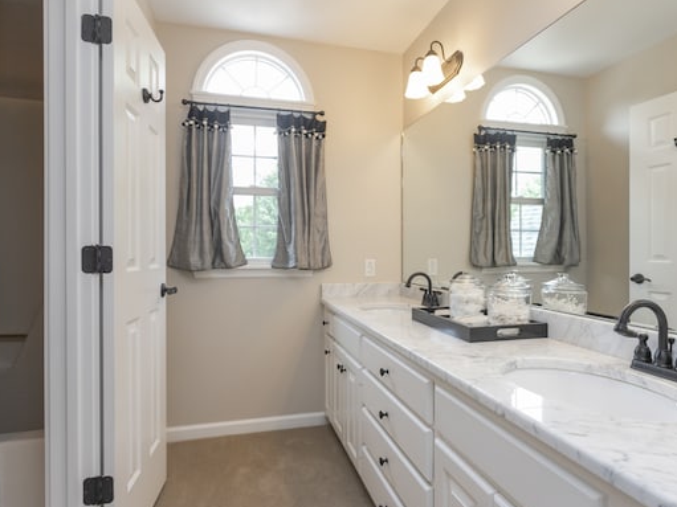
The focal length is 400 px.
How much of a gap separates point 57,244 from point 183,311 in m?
1.29

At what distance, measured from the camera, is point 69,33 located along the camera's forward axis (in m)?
1.35

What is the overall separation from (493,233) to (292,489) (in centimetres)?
162

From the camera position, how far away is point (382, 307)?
8.02 ft

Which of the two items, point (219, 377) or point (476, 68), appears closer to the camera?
point (476, 68)

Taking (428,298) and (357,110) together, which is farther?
(357,110)

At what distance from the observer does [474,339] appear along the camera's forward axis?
1.46m

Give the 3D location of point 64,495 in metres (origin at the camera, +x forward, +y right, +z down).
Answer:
(1.38, -0.92, 0.81)

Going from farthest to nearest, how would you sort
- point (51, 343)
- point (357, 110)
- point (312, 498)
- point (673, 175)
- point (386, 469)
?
point (357, 110)
point (312, 498)
point (386, 469)
point (51, 343)
point (673, 175)

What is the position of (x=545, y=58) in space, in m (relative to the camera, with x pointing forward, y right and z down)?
(1.63, 0.85, -0.80)

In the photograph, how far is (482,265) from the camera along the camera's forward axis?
203 cm

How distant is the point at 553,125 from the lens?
1608 mm

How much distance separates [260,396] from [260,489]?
709 mm

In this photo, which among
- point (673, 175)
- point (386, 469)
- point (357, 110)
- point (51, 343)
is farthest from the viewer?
point (357, 110)

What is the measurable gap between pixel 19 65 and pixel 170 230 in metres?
1.13

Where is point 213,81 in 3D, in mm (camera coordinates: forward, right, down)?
(2649, -814, -1128)

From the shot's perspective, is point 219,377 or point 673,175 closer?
point 673,175

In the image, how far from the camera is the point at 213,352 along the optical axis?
2.64m

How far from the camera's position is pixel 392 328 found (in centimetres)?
172

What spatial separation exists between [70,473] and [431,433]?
1.20 m

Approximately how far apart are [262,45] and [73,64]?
1571 millimetres

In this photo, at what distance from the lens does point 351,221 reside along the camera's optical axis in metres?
2.83

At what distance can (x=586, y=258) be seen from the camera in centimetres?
147
